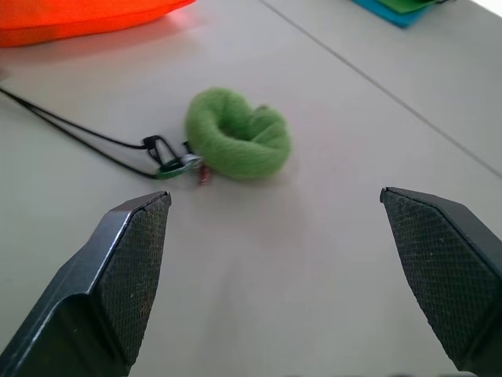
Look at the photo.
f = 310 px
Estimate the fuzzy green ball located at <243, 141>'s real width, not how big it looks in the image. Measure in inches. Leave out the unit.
2.4
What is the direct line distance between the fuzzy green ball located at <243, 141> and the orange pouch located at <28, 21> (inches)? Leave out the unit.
6.2
